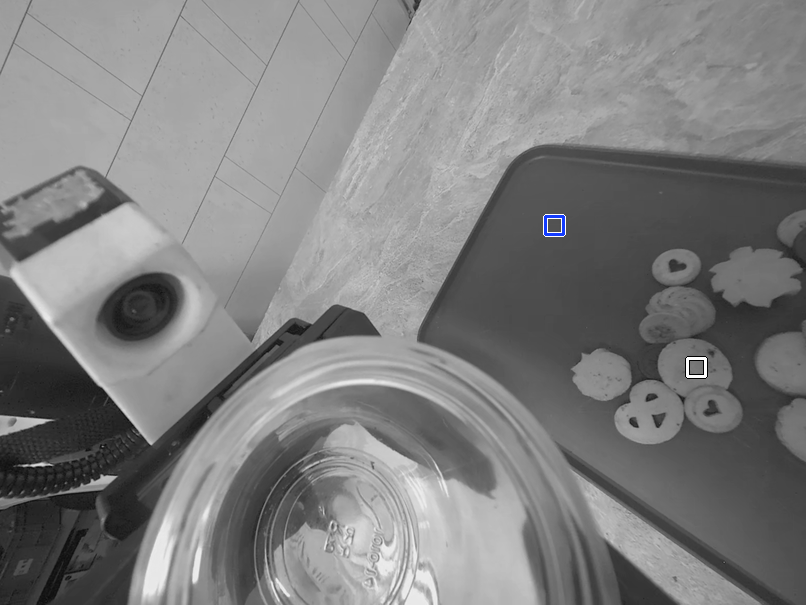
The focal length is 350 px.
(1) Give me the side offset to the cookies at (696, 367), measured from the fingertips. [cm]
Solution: For the cookies at (696, 367): 25.4 cm to the right.
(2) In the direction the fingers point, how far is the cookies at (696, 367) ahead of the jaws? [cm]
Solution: About 16.1 cm, forward only.
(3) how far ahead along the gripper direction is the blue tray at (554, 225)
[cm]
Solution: Approx. 31.4 cm.
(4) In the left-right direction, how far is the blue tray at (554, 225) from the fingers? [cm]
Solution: I'd say 20.2 cm to the right.
